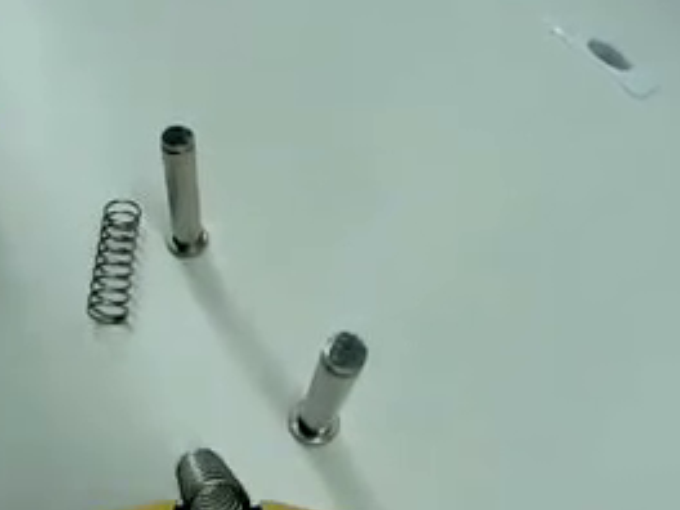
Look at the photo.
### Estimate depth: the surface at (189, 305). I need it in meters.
It's 0.201 meters away.

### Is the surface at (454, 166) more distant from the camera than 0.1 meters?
yes

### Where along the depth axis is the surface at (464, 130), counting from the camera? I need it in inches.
Approximately 11.4 inches.

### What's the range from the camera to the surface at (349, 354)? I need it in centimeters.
Roughly 13.5 centimeters from the viewpoint.

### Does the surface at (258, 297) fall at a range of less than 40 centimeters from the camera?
yes

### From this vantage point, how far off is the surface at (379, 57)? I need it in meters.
The depth is 0.320 meters.

